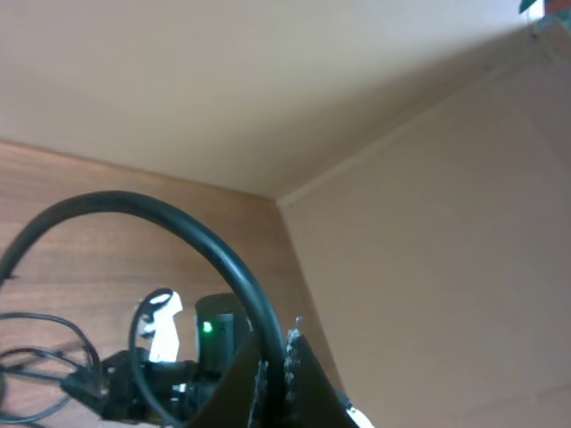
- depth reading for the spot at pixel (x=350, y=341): 38.7 inches
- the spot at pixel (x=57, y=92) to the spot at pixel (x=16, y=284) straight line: 10.7 inches
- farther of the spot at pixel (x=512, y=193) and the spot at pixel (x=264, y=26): the spot at pixel (x=512, y=193)
